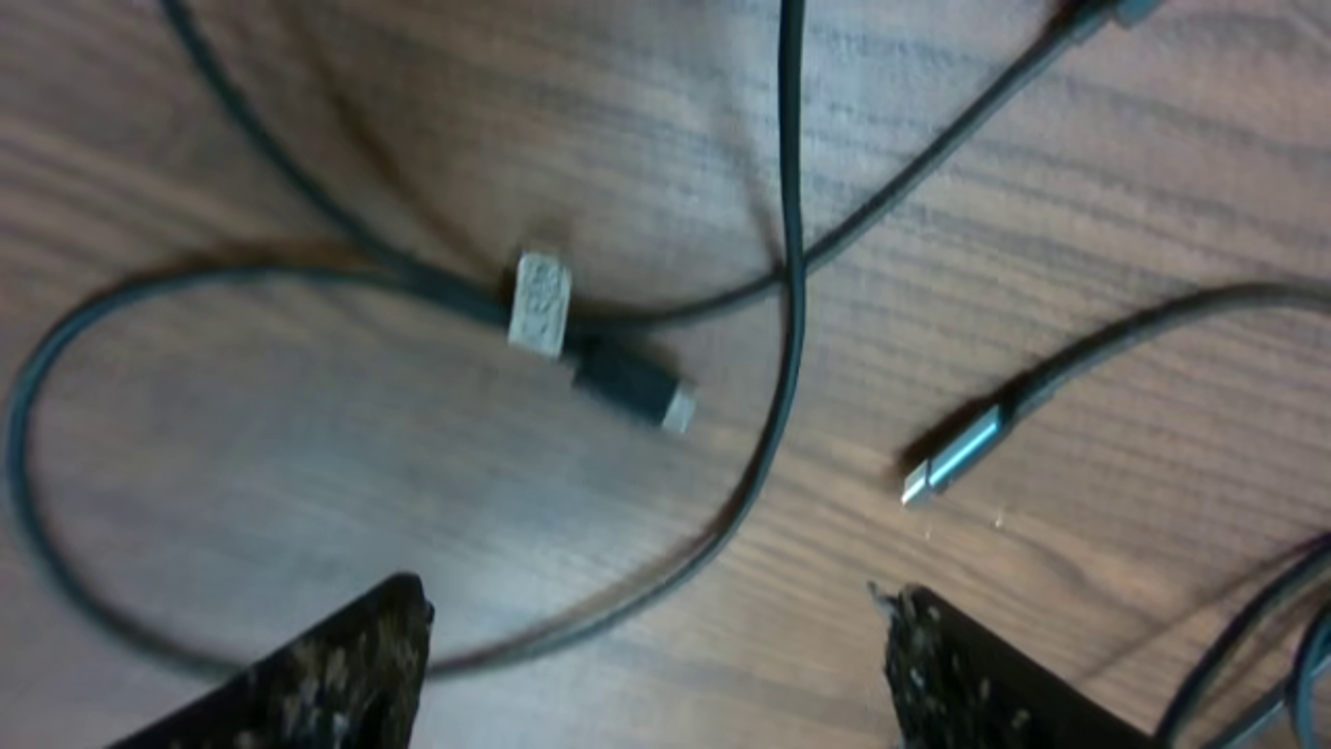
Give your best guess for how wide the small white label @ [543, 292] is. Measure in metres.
around 0.010 metres
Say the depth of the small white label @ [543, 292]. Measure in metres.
around 0.132 metres
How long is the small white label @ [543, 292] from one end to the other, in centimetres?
around 1.9 centimetres
